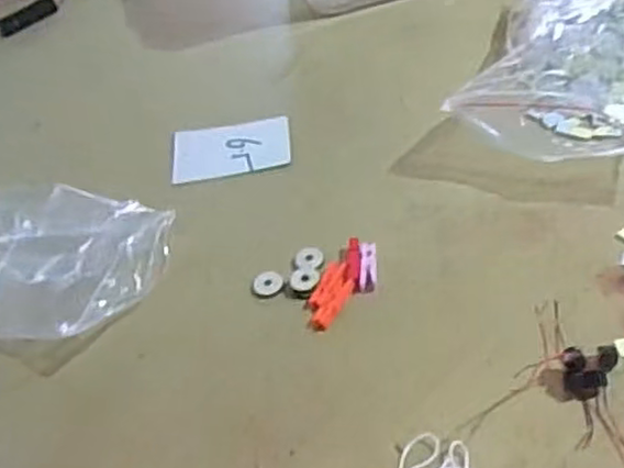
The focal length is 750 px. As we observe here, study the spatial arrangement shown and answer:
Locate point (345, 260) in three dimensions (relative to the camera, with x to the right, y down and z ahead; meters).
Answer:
(0.023, 0.018, 0.492)

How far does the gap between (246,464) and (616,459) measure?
19.5 centimetres

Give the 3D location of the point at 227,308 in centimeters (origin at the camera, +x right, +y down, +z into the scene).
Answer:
(-5.3, 4.8, 49.1)

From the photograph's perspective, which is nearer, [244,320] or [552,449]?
[552,449]

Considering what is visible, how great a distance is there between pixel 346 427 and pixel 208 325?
12.1 centimetres

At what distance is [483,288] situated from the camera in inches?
18.07

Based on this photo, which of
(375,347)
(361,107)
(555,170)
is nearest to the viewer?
(375,347)

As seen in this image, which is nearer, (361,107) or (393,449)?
(393,449)

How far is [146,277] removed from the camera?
516 mm

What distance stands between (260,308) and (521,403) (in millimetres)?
174

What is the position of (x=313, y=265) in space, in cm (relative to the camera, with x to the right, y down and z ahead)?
(0.2, 2.1, 49.4)

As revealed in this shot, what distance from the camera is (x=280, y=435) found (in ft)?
1.371

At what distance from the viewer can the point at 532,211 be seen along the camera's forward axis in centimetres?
49.7

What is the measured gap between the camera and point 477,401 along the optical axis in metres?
0.408

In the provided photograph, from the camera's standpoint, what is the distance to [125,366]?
1.563ft

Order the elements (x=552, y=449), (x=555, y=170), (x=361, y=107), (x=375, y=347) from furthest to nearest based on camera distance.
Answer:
(x=361, y=107) > (x=555, y=170) > (x=375, y=347) > (x=552, y=449)

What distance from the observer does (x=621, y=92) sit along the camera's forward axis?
21.77 inches

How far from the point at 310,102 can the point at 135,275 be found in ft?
0.669

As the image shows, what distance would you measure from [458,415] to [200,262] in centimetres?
20.9

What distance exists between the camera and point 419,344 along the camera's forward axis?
44.1 centimetres

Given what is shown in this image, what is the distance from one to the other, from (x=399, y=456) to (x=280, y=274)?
0.495ft

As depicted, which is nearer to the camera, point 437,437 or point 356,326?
point 437,437

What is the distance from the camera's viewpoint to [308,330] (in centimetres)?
46.3
